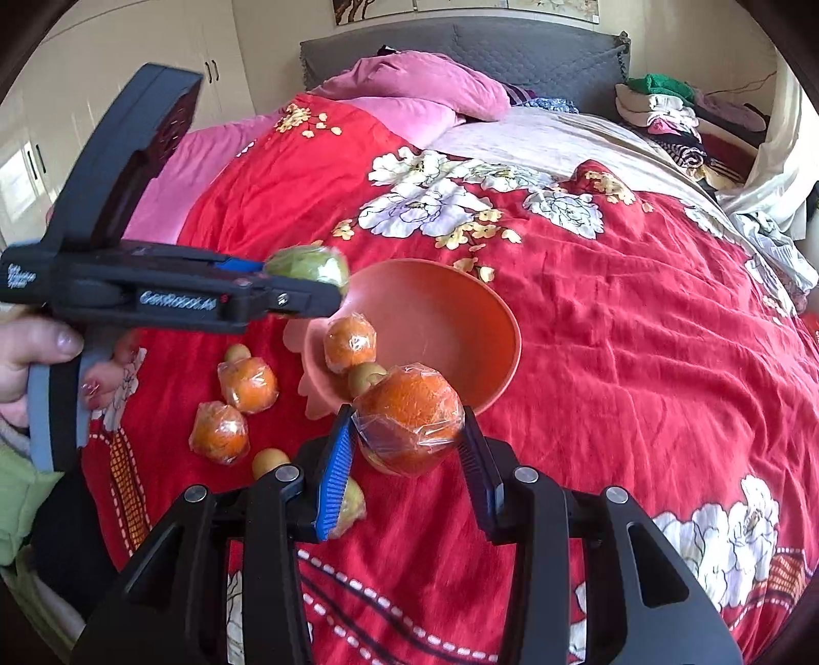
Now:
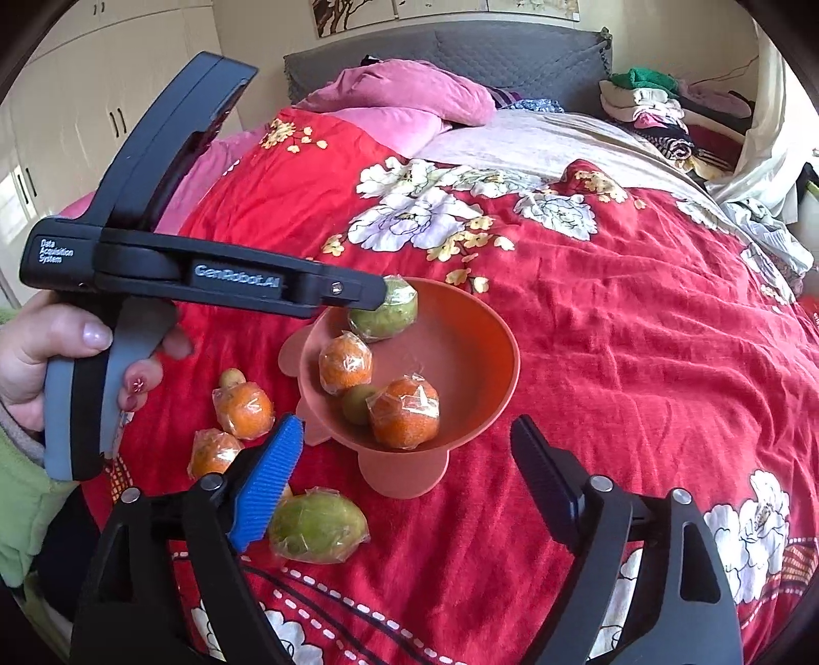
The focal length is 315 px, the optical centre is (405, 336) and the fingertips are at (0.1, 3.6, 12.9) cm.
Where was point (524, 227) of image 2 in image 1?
[532, 222]
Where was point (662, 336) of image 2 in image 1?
[661, 335]
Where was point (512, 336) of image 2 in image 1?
[515, 323]
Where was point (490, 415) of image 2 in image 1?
[490, 396]
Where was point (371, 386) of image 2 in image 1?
[375, 365]
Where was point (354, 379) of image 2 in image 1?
[360, 358]
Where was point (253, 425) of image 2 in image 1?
[256, 398]
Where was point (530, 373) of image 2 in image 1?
[530, 361]
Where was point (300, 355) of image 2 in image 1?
[305, 332]
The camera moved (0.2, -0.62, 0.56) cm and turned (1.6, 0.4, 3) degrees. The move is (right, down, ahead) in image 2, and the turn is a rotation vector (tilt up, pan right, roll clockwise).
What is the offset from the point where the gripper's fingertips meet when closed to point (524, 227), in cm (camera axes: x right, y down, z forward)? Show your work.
Match in image 1: (532, 222)
Lens distortion: too large to triangulate
Estimated depth ~ 29.0 cm
Right of the camera ~ 12.2 cm
Down from the camera ~ -11.1 cm
Offset = (right, down, depth) - fingertips = (12.2, -11.1, 29.0) - (0.1, 3.6, 12.9) = (12.1, -14.7, 16.1) cm
Between the fingers? no
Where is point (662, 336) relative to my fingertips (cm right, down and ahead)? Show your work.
Match in image 1: (661, 335)
Lens distortion: too large to triangulate
Estimated depth ~ 17.3 cm
Right of the camera ~ 18.8 cm
Down from the camera ~ 0.0 cm
Offset = (right, down, depth) - fingertips = (18.8, 0.0, 17.3) - (0.1, 3.6, 12.9) = (18.7, -3.6, 4.4) cm
Between the fingers? no
